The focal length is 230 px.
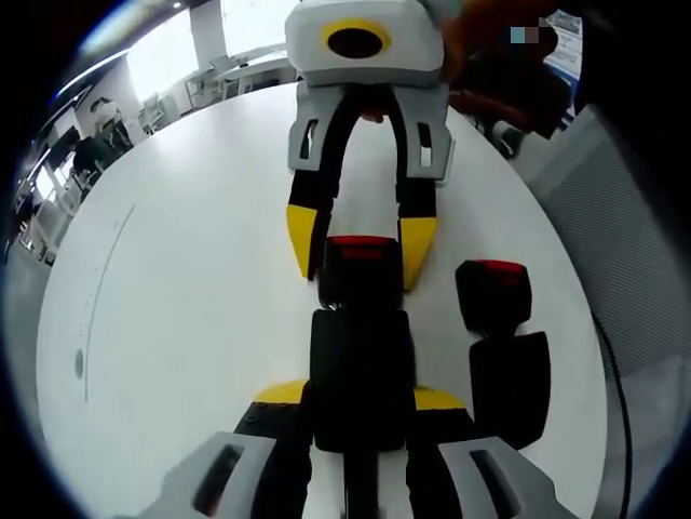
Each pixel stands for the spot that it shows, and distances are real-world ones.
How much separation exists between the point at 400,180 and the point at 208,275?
0.16 m

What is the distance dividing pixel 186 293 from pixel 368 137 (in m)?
0.27

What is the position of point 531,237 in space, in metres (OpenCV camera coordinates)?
(0.178, -0.039, 0.179)

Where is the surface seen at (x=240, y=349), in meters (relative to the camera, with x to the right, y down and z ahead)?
(-0.077, 0.050, 0.134)

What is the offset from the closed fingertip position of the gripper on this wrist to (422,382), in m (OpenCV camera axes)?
(0.037, 0.006, 0.010)

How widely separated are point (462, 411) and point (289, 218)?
0.14 metres

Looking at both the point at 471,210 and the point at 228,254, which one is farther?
the point at 471,210

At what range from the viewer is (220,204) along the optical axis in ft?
0.65

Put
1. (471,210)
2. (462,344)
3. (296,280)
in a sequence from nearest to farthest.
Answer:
(462,344), (296,280), (471,210)

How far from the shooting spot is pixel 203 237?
0.18 metres

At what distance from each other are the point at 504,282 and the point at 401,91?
13.3cm

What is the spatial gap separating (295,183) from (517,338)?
6.44 inches

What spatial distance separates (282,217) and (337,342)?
12.7 cm

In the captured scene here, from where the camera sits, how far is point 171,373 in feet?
0.40

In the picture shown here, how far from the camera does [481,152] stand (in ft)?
0.81

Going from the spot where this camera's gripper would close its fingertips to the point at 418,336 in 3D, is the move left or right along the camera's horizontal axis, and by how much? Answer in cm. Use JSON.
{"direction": "right", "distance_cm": 3.7}

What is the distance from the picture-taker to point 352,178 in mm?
209

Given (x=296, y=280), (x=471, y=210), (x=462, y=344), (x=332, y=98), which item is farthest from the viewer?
(x=471, y=210)

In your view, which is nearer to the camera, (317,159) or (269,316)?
(317,159)

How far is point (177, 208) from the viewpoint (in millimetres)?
203

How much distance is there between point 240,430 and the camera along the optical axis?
0.06 meters

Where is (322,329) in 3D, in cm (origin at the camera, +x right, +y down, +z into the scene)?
(-1.7, 2.7, 11.3)

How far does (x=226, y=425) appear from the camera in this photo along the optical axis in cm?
10.8

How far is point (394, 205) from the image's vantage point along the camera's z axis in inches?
7.54

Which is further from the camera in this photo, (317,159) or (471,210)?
(471,210)

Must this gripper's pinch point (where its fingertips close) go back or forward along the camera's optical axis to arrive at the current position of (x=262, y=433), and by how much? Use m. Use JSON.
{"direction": "back", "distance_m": 0.053}

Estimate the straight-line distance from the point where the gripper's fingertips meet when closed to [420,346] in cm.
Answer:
4.5
